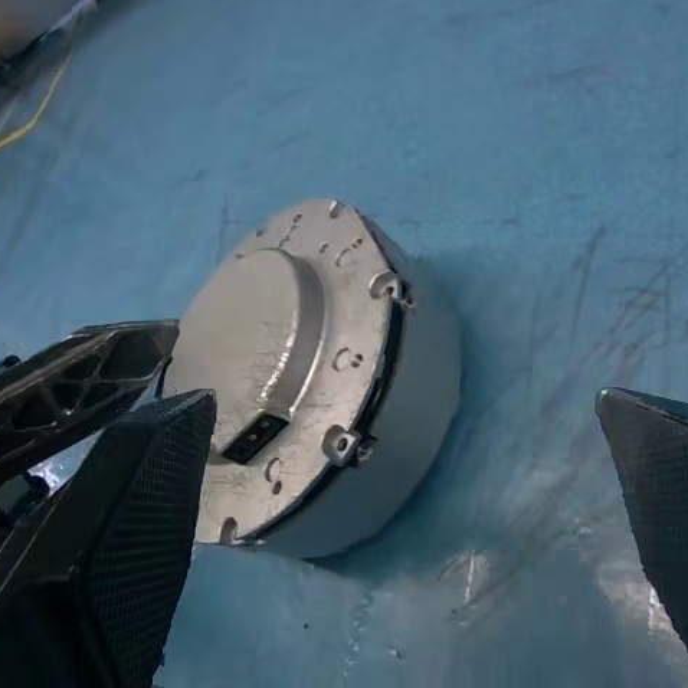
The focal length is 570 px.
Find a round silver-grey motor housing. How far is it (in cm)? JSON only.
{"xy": [321, 336], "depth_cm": 14.2}
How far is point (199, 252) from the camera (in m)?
0.288
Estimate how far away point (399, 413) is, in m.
0.133
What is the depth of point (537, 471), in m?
0.137
